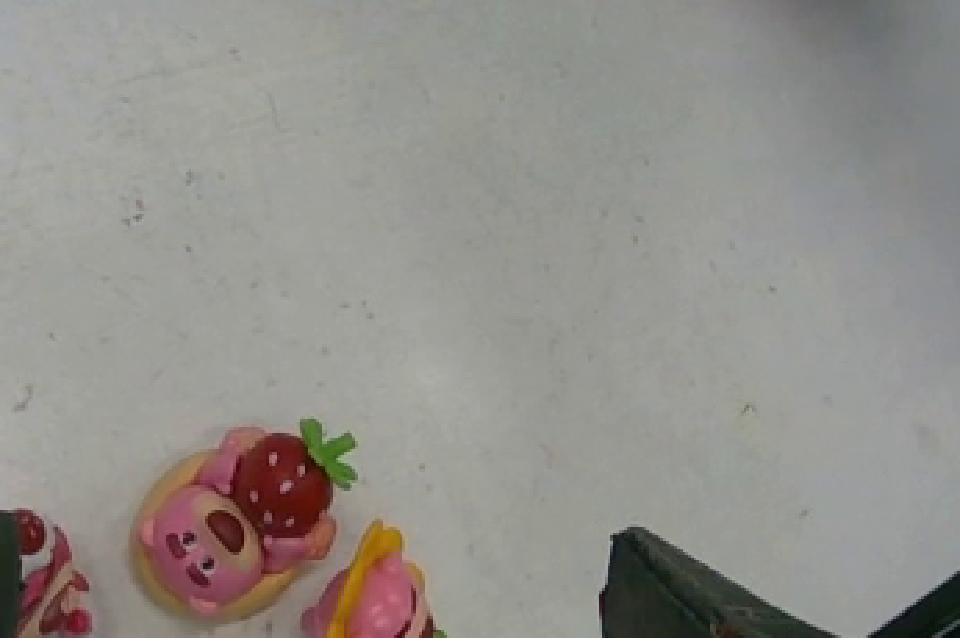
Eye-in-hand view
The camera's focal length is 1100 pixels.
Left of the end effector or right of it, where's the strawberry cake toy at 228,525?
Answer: left
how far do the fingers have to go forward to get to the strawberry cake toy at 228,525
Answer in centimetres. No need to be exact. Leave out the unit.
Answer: 10
